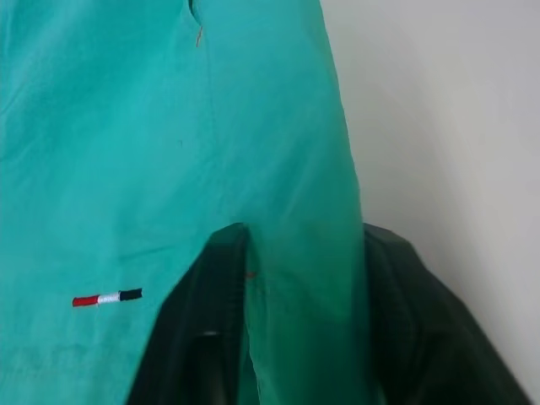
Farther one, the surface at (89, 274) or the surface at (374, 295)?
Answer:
The surface at (89, 274).
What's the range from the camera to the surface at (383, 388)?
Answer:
Around 0.068 metres.
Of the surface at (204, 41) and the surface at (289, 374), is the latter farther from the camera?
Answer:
No.
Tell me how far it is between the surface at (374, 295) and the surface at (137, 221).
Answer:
Around 0.092 metres.
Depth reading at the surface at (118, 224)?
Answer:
Around 0.129 metres.
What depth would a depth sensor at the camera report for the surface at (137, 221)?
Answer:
Around 0.125 metres.
